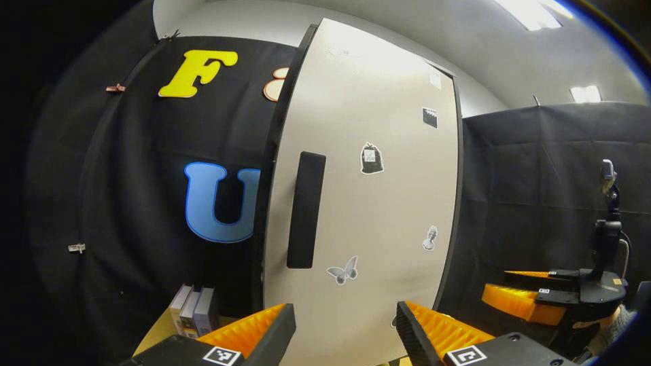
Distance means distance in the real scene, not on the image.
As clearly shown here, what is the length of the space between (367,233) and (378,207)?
0.155 feet

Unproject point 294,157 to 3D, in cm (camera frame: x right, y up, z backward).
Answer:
(-4.0, 3.8, -27.7)

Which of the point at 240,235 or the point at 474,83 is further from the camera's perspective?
the point at 474,83

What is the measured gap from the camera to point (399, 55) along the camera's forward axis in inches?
14.50

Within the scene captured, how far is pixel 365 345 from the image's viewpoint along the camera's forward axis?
29.1 cm

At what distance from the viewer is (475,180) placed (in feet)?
3.63

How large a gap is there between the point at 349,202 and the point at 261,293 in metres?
0.19

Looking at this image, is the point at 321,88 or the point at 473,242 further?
the point at 473,242

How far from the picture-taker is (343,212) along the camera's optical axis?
0.29m

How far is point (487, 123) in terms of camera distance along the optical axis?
42.33 inches

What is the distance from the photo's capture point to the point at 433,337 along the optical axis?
71mm

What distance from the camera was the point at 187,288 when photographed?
1.363 ft

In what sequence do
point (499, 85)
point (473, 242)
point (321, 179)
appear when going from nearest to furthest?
1. point (321, 179)
2. point (473, 242)
3. point (499, 85)

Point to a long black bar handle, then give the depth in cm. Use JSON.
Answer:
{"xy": [306, 210], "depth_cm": 27.7}

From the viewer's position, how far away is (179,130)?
646mm

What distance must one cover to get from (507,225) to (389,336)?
1052 mm

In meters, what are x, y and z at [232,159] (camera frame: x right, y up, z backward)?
(-0.328, 0.100, -0.710)

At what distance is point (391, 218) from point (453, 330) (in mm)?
249
